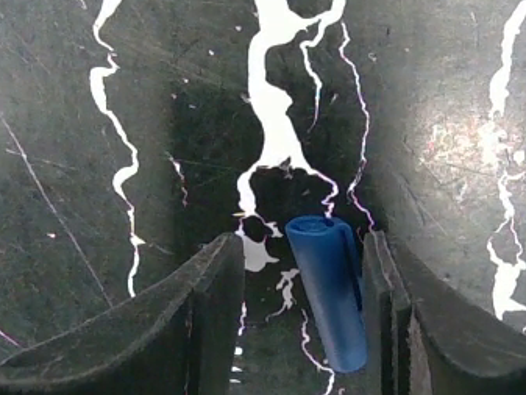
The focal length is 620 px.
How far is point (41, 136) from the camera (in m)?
0.14
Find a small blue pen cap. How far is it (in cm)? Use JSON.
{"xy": [322, 241], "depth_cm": 14.1}
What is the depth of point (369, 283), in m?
0.14
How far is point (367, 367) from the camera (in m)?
0.16
